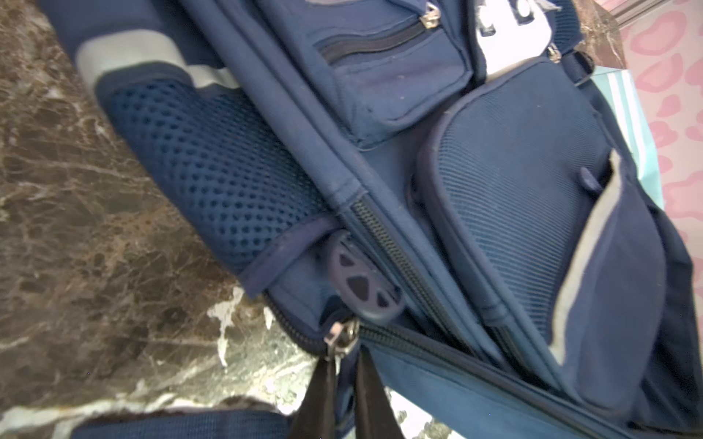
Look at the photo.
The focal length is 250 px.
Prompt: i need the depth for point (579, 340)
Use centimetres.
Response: 10.5cm

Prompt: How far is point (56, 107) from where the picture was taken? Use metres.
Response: 0.113m

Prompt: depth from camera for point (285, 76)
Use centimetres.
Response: 8.1cm

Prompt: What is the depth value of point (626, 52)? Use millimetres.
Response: 529mm

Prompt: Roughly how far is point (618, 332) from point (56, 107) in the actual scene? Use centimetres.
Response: 28.5cm

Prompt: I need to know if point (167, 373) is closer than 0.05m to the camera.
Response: no

